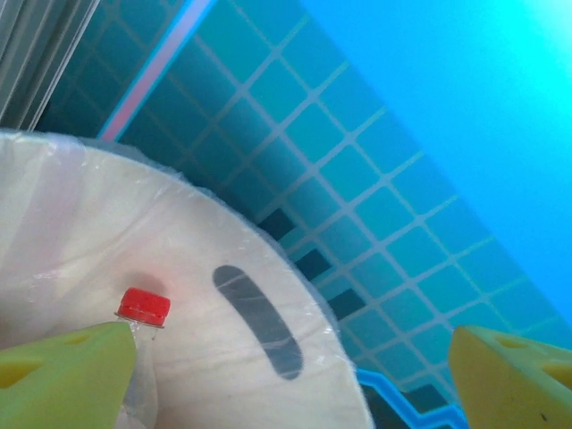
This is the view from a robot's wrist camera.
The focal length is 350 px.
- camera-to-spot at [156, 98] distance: 266 mm
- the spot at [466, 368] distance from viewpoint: 85 mm
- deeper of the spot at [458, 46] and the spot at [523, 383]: The spot at [458, 46]
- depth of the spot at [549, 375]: 64 mm
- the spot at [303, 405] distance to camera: 213 mm
